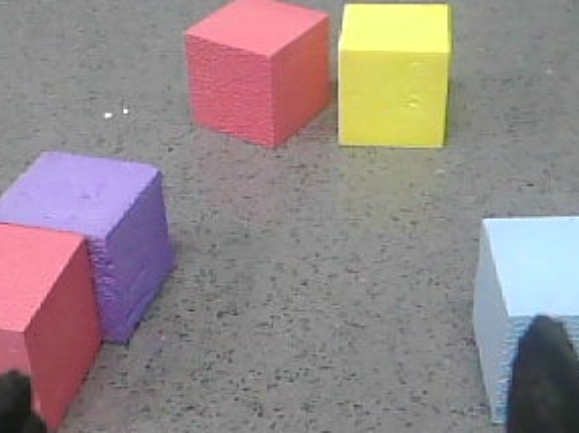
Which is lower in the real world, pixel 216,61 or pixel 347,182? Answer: pixel 347,182
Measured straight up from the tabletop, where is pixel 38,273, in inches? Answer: 2.4 in
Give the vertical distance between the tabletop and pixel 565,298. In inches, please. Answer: 2.3 in
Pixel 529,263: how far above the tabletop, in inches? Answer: 2.3 in
